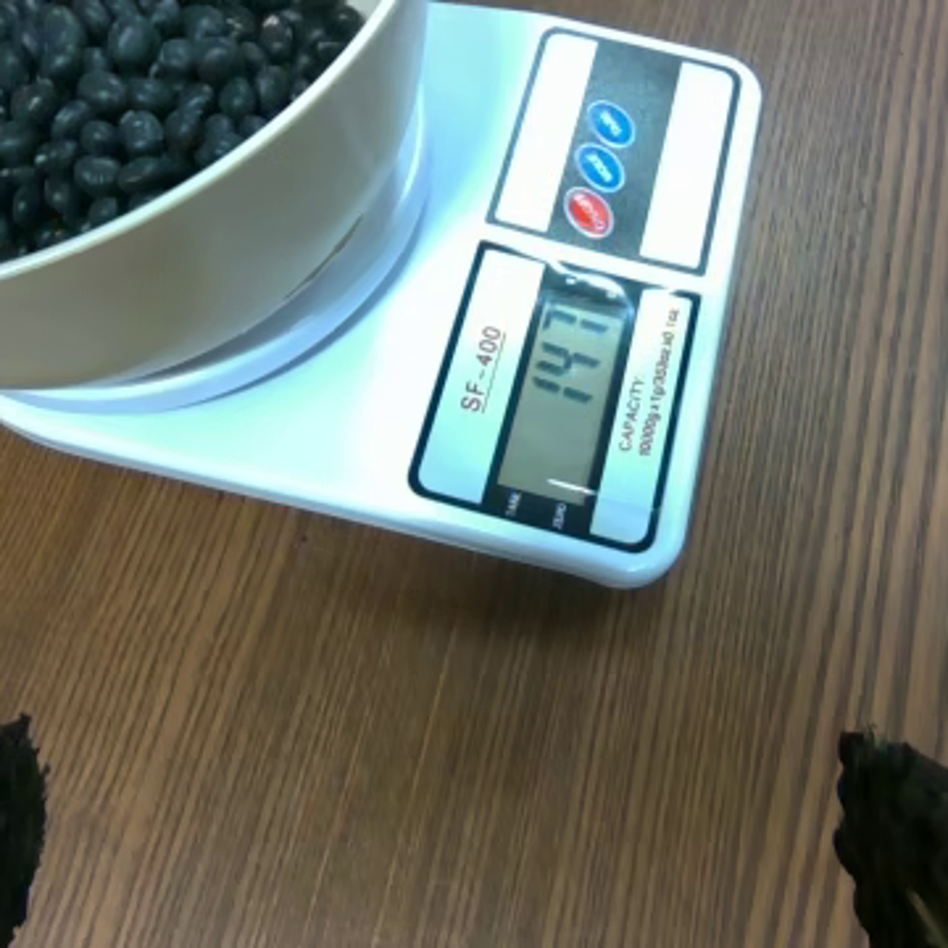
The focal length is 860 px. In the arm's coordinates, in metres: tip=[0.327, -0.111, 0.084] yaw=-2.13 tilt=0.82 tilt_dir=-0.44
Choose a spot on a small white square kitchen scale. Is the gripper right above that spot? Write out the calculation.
Small white square kitchen scale: pixel (462, 404)
Where the gripper would land: (514, 786)
Gap right in the image ~ -0.010 m
Gap up in the image ~ 0.084 m
Image right, in the arm's axes = (cos(yaw), sin(yaw)) = (cos(-2.13), sin(-2.13)) = (-0.531, -0.848)
Image up, in the arm's axes = (-sin(yaw), cos(yaw)) = (0.848, -0.531)
Move = gap right * image right + gap up * image up = -0.010 * (-0.531, -0.848) + 0.084 * (0.848, -0.531) = (0.077, -0.036) m
Goal = tip + move = (0.327, -0.111) + (0.077, -0.036) = (0.404, -0.147) m
Distance to move = sqrt(0.077**2 + (-0.036)**2) = 0.085 m
Lined up (within 0.02 m)? 0.085 >= 0.02, so no
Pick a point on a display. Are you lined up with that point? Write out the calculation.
Display: pixel (583, 327)
Where the gripper would land: (514, 786)
Gap right in the image ~ 0.019 m
Gap up in the image ~ 0.104 m
Image right, in the arm's axes = (cos(yaw), sin(yaw)) = (cos(-2.13), sin(-2.13)) = (-0.531, -0.848)
Image up, in the arm's axes = (-sin(yaw), cos(yaw)) = (0.848, -0.531)
Move = gap right * image right + gap up * image up = 0.019 * (-0.531, -0.848) + 0.104 * (0.848, -0.531) = (0.078, -0.071) m
Goal = tip + move = (0.327, -0.111) + (0.078, -0.071) = (0.405, -0.182) m
Distance to move = sqrt(0.078**2 + (-0.071)**2) = 0.105 m
Lined up (within 0.02 m)? 0.105 >= 0.02, so no
